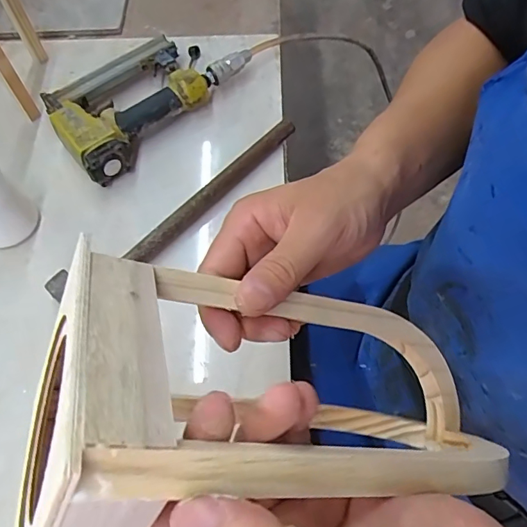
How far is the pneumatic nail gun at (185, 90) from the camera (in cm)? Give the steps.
Endpoints: (86, 171), (257, 50)
True size ~ 25.4 cm
Size in the image = sqrt((257 - 86)**2 + (171 - 50)**2) = 209 px
Focal length ~ 460 px
Distance = focal length * true size / size in the image = 460 * 25.4 / 209 = 55.9 cm
